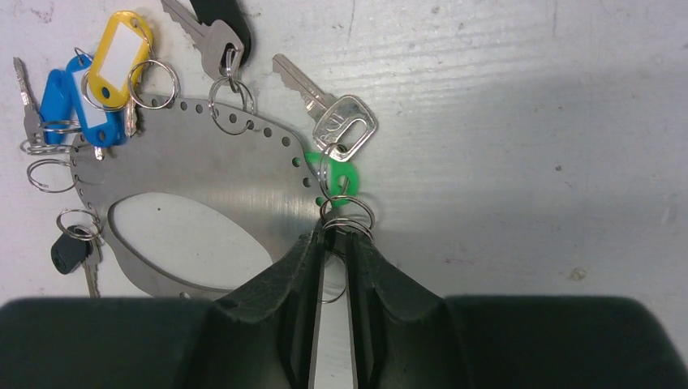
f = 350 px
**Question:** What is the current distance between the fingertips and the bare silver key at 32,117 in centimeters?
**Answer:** 20.0

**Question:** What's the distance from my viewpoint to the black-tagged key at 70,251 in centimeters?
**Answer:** 22.5

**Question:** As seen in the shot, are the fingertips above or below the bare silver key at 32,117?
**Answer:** below

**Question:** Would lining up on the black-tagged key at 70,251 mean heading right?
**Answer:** no

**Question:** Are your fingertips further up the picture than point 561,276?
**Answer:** yes

